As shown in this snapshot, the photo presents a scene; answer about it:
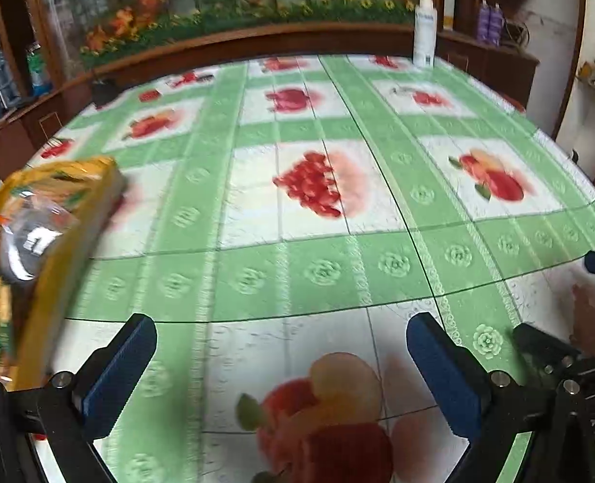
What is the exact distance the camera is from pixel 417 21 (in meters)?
0.427

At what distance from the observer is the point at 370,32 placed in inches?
40.11

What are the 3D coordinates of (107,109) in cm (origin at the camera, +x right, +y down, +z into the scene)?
(-37.5, -26.0, 46.0)

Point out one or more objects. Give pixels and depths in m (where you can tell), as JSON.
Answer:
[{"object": "table", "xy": [324, 269], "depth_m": 0.193}, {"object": "yellow box", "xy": [67, 220], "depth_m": 0.165}, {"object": "white spray bottle", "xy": [424, 31], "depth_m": 0.431}, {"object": "clear-wrapped dark snack", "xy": [32, 239]}]

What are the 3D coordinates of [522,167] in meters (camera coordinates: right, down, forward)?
(0.264, -0.082, 0.265)

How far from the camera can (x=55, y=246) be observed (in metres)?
0.156

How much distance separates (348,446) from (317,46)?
1310mm

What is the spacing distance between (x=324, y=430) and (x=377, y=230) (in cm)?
14.1

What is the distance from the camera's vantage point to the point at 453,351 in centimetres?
8.2

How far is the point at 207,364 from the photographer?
6.00 inches

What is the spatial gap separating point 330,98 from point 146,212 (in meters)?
0.289

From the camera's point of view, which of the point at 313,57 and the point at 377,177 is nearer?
the point at 377,177

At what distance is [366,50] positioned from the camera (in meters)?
1.082

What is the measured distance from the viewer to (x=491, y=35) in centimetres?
90.5

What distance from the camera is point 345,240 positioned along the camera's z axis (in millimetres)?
208

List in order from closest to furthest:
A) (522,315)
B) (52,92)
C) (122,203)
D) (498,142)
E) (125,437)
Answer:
(125,437)
(522,315)
(122,203)
(498,142)
(52,92)

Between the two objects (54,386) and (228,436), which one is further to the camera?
(228,436)

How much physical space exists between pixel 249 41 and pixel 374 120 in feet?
3.253
